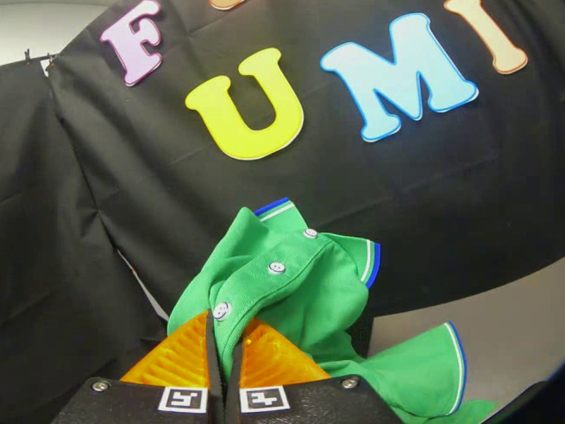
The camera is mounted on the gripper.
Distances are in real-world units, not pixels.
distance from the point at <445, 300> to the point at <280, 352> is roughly 92.6cm
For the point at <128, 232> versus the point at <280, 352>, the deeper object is the point at <128, 232>.
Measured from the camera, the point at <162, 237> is 86.0cm away.
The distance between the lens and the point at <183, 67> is 73.0cm.
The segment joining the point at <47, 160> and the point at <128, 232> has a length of 42.7cm.
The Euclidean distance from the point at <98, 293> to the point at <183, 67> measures 88.5cm.
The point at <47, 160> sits 71.0cm from the camera.
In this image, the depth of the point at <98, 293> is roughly 74.9cm.
